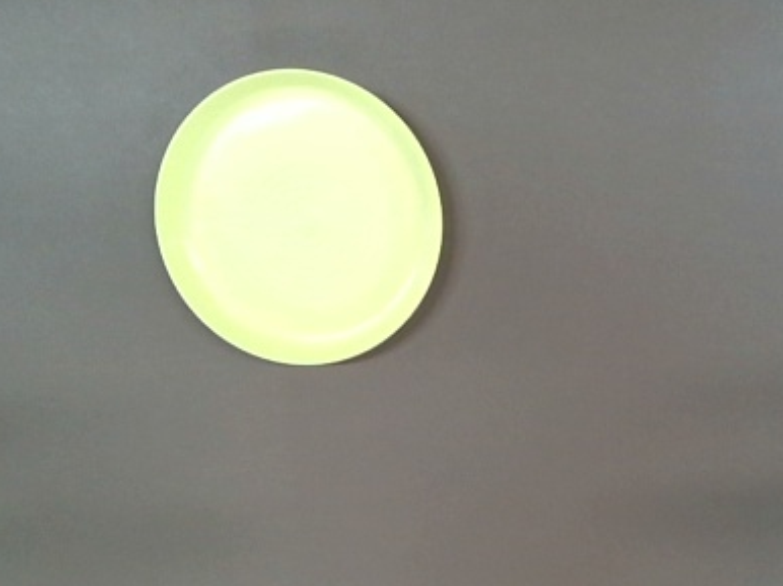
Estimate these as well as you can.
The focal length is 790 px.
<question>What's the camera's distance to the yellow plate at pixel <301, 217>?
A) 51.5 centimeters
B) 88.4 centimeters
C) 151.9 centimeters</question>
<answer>A</answer>
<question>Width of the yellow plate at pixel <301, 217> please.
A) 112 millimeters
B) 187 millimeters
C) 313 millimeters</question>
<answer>B</answer>
